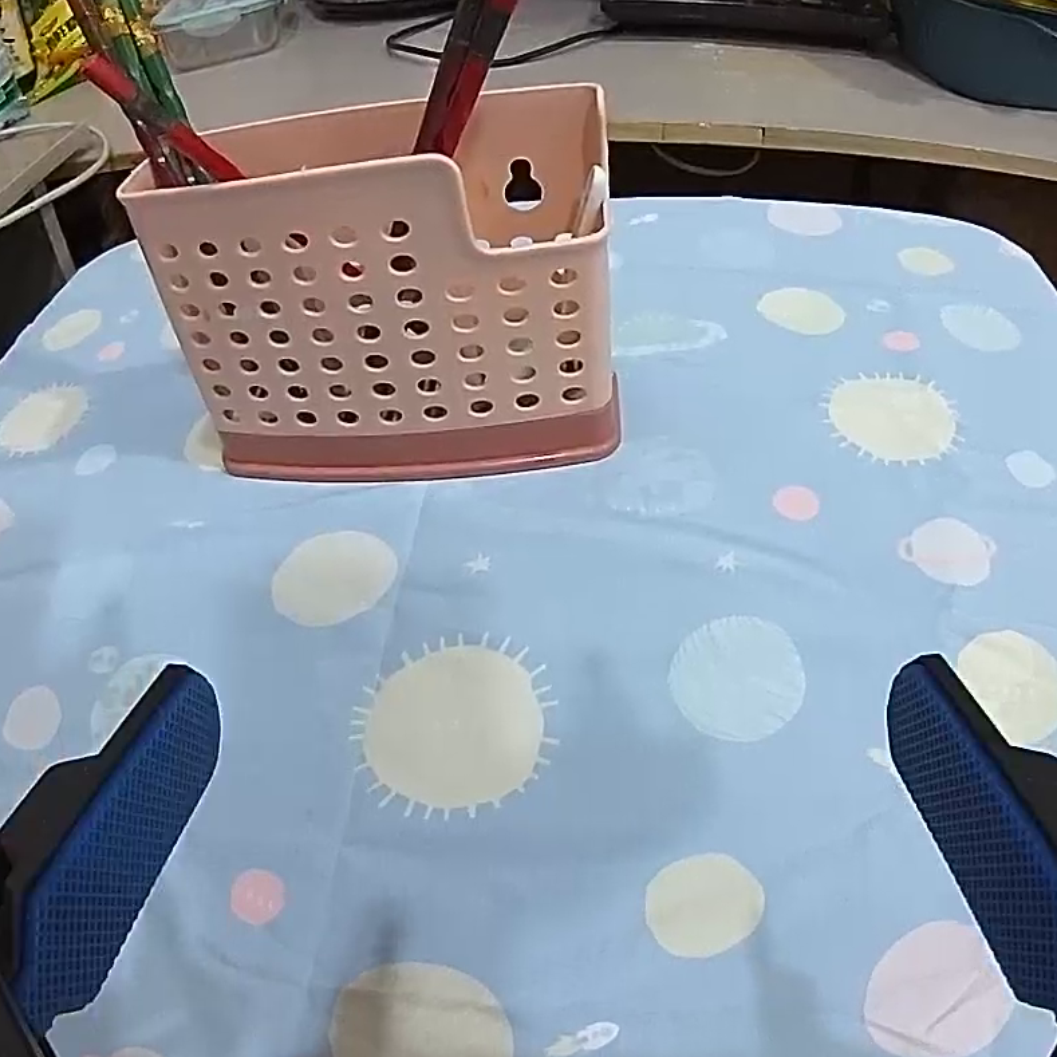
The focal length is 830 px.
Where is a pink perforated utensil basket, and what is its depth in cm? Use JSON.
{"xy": [375, 307], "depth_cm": 30.2}
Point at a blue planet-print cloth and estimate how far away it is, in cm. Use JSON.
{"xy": [553, 941], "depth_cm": 21.4}
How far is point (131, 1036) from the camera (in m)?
0.19
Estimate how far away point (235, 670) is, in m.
0.29
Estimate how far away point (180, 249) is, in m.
0.29
